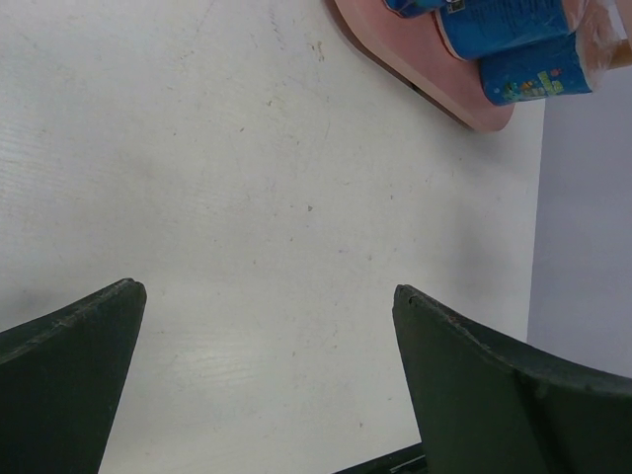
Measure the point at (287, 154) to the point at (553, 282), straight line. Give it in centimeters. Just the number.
63.8
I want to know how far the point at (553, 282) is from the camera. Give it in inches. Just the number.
30.4
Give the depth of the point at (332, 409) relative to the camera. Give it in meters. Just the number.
0.371
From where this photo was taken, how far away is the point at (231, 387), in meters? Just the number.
0.290
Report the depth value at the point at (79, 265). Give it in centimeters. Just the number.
21.3
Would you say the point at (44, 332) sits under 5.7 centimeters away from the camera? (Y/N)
N
